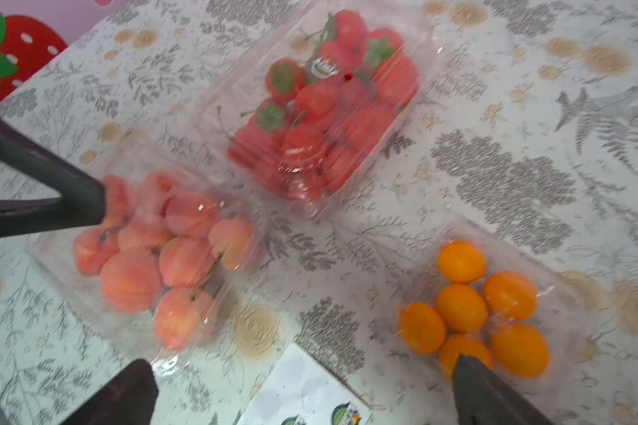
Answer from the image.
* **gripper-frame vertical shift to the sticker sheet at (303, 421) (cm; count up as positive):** -14.6
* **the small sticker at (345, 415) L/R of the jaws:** right
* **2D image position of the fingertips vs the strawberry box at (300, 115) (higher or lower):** lower
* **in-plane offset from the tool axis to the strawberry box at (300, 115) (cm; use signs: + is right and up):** (-0.4, +3.1)
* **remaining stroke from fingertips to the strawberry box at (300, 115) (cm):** 21.2
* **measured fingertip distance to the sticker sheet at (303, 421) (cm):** 16.3
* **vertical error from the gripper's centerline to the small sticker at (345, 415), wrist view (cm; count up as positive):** -13.9
